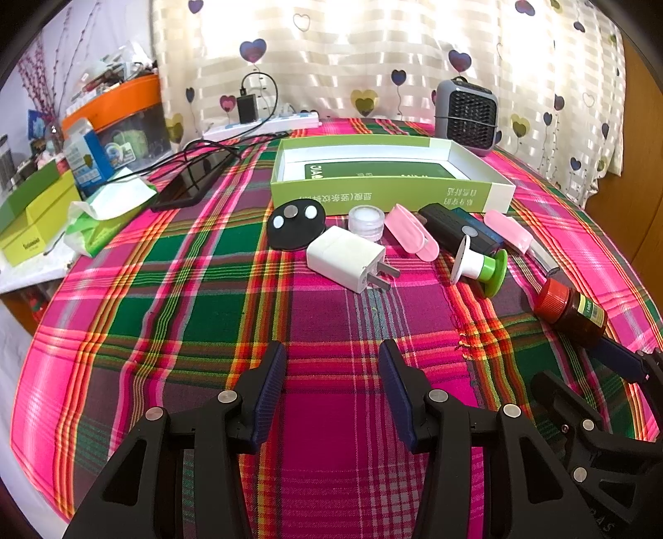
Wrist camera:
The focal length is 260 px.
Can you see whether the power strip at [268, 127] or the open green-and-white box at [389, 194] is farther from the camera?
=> power strip
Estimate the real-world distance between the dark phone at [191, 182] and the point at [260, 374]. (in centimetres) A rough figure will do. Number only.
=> 29
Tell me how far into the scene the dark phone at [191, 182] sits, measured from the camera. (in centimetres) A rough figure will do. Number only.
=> 27
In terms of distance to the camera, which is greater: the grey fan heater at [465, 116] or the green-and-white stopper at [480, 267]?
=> grey fan heater
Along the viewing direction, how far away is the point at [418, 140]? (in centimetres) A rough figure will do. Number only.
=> 29
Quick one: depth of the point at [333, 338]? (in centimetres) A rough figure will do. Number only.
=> 13
